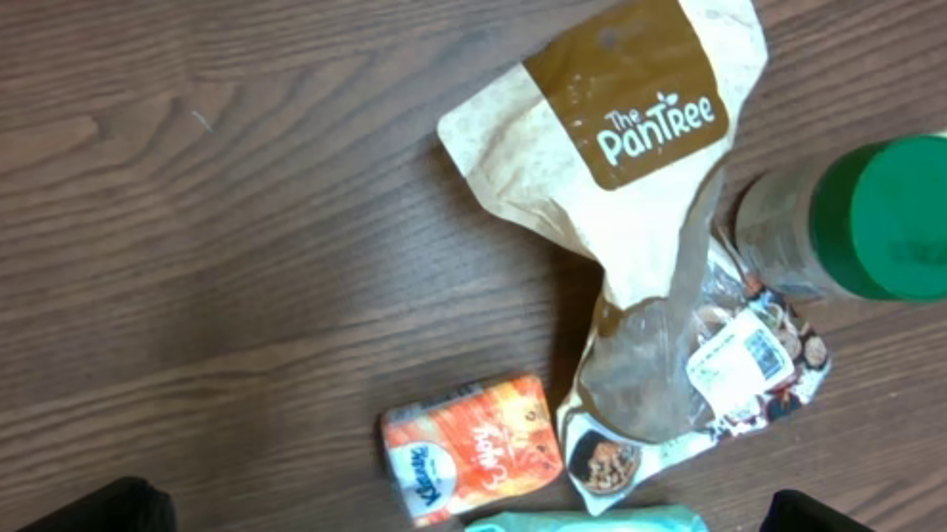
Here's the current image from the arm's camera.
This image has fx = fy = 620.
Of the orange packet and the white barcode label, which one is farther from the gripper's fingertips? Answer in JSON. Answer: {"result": "white barcode label"}
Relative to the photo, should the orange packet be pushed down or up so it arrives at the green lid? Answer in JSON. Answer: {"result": "up"}
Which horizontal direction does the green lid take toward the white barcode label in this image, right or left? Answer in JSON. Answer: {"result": "left"}
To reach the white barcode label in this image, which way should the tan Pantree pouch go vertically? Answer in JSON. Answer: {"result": "down"}
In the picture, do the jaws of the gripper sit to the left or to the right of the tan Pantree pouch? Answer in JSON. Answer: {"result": "left"}
